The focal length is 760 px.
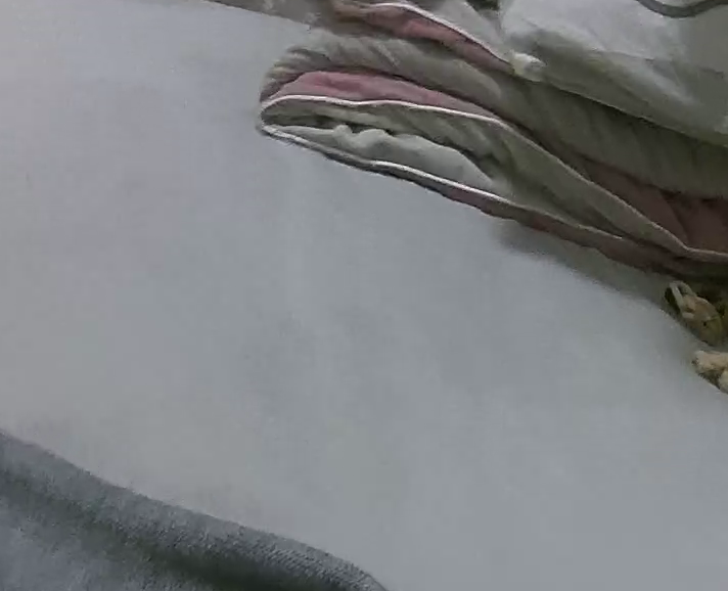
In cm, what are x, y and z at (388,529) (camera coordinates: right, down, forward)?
(0.8, 7.7, 24.2)

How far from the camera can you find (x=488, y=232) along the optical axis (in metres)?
0.539

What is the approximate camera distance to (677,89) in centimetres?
46.7

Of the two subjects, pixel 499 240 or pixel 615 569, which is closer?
pixel 615 569

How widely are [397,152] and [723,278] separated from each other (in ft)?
0.939

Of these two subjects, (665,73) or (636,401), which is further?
(665,73)

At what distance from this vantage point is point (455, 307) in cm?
40.9

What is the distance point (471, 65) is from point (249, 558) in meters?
0.509

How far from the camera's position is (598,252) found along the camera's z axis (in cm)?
58.3

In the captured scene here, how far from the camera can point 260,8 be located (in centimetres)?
211.1

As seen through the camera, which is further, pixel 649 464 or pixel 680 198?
pixel 680 198

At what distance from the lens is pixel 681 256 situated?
58.0cm

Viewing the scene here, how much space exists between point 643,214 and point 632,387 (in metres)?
0.234

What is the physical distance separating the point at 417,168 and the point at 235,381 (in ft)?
1.129

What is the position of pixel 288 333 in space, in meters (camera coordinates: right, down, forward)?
(-0.033, 0.017, 0.335)

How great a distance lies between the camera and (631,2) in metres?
0.462

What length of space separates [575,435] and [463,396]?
5.4cm

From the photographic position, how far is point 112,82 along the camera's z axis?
608 mm

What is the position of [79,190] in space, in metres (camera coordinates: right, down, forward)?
(-0.160, -0.065, 0.409)

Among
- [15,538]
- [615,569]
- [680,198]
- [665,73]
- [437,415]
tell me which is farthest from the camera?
[680,198]

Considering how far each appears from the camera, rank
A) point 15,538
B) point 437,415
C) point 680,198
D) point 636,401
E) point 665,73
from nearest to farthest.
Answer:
point 15,538, point 437,415, point 636,401, point 665,73, point 680,198

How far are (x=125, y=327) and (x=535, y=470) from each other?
17.8 centimetres

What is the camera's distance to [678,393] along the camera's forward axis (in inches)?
15.85
